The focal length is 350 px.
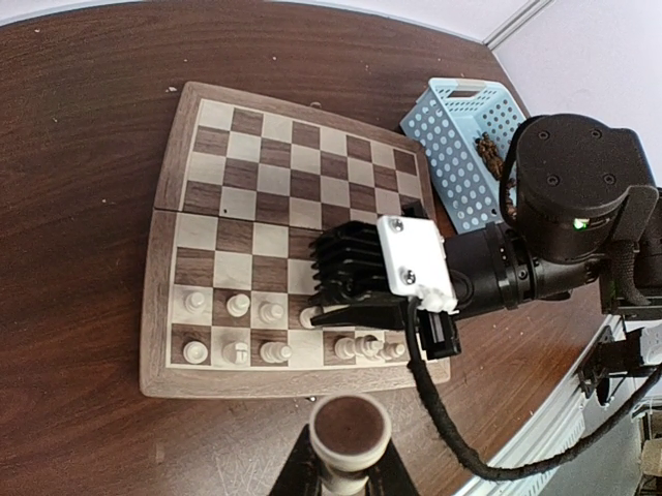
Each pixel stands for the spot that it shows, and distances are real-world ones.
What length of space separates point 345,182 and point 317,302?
13.6 cm

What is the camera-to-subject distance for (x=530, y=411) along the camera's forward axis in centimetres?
41.7

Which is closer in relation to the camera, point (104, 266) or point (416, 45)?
point (104, 266)

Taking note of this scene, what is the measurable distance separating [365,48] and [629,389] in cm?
93.6

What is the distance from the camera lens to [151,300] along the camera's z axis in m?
0.23

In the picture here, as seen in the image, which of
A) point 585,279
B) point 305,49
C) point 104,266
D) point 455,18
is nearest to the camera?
point 585,279

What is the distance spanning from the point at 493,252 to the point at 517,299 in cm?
3.4

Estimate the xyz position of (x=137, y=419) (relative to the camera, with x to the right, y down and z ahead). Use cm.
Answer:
(-15.9, 12.5, 22.0)

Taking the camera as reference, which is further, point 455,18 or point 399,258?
point 455,18

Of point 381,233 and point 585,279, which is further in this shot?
point 585,279

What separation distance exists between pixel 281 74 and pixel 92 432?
416 millimetres

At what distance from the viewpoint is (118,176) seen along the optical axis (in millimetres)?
263

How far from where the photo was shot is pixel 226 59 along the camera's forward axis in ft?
1.14

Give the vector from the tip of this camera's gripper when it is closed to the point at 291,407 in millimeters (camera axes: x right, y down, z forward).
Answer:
(-44, 76, 187)

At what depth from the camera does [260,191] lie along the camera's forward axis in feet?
0.97

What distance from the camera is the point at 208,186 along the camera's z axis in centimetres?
27.5

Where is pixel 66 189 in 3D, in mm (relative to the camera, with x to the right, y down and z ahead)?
(-241, -61, 237)

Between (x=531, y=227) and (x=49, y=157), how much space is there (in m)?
0.38

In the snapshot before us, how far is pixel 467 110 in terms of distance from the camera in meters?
0.50

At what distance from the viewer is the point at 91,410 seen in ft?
0.67

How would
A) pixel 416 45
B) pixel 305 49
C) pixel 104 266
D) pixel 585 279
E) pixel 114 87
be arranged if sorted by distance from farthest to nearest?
1. pixel 416 45
2. pixel 305 49
3. pixel 114 87
4. pixel 104 266
5. pixel 585 279

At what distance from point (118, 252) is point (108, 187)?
0.203 feet

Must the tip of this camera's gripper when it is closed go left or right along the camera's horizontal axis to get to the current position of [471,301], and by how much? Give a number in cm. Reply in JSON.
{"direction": "right", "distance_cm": 7.8}

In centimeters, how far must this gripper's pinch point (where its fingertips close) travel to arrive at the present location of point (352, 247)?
8.2

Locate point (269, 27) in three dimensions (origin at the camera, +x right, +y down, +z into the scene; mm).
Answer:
(-96, -313, 394)

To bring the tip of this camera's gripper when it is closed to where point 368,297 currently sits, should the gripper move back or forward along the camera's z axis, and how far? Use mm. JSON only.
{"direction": "forward", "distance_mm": 59}

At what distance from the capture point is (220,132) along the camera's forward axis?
0.29 meters
